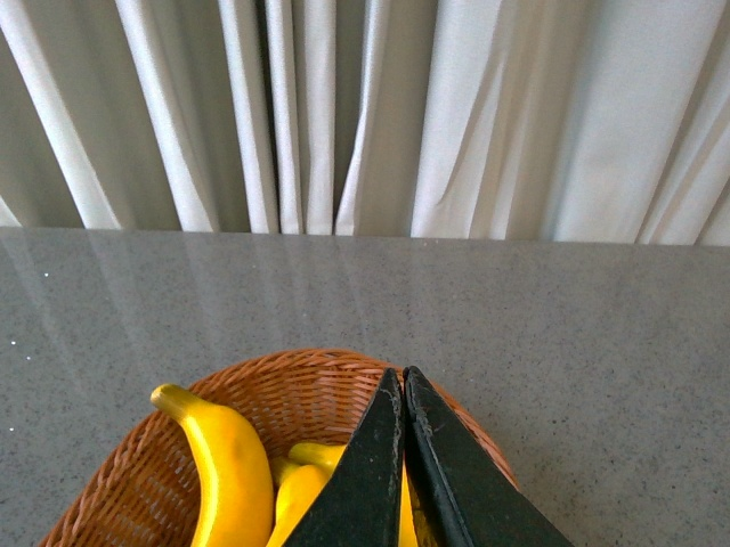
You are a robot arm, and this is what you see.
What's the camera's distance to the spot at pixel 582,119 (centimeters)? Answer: ~50.3cm.
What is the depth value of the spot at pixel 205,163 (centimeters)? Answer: ~57.7cm.
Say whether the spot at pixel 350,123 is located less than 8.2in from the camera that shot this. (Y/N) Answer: N.
